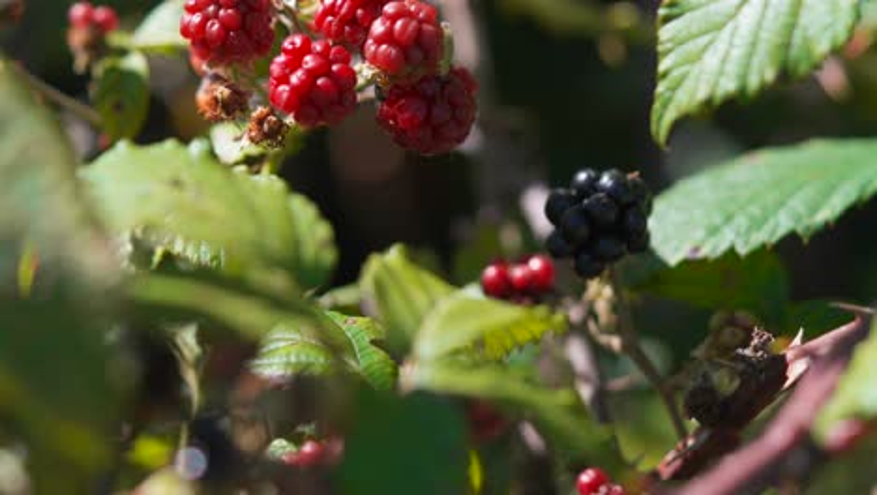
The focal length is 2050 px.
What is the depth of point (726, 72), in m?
0.349
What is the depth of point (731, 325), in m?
0.372
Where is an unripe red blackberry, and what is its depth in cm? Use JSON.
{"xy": [430, 111], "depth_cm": 33.1}
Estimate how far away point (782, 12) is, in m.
0.345
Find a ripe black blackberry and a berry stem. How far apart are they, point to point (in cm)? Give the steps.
Ripe black blackberry: at (598, 220), depth ~ 36.9 cm
Berry stem: at (643, 357), depth ~ 36.8 cm
Gap in the image plane ~ 2.6 cm
Depth gap = 36.9 - 36.8 = 0.1 cm
Straight-line distance = sqrt(gap in the image plane**2 + depth gap**2) = sqrt(2.6**2 + 0.1**2) = 2.6 cm
